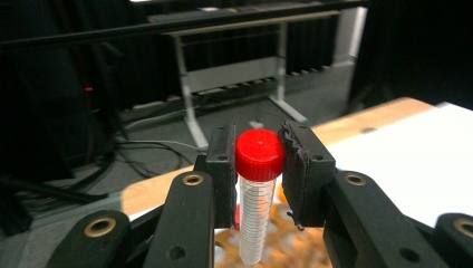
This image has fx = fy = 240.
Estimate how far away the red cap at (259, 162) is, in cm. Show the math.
Physical span ≈ 1.9 cm
Opposite edges: (259, 130), (259, 181)
Span in pixels = 181 - 130 = 51 px
Distance = focal length · physical span / span in pixels = 240 · 1.9 / 51 = 8.9 cm
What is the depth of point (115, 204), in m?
1.19
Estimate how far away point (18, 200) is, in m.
1.08
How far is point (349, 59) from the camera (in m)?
2.75
